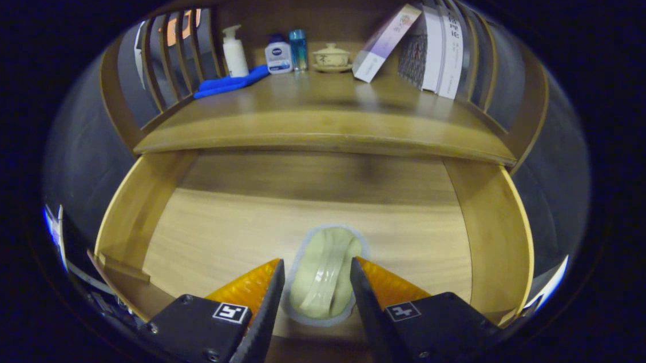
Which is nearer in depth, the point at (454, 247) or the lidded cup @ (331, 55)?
the point at (454, 247)

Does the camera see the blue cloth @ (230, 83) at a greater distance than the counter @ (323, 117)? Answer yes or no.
yes

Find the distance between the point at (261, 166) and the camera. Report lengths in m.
0.297 m

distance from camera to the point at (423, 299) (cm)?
6.2 cm

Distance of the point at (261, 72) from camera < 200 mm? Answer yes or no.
no

